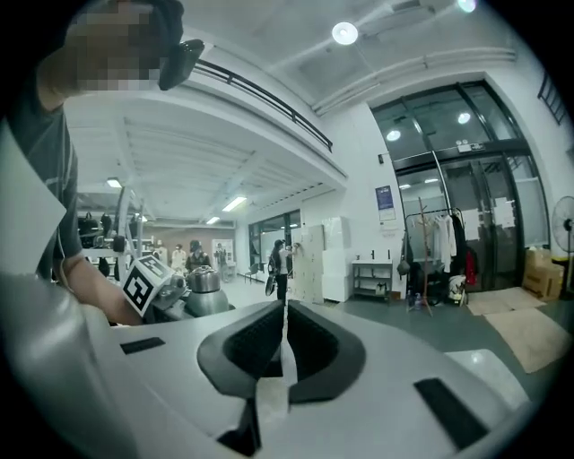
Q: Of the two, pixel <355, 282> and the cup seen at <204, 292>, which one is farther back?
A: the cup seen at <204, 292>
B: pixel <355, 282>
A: B
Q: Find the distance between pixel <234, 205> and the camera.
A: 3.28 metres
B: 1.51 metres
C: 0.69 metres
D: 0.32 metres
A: A
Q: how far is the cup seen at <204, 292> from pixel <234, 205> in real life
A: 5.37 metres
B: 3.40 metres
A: B
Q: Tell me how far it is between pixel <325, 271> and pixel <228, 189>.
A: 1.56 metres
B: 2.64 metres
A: B
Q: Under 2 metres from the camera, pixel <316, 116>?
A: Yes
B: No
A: B
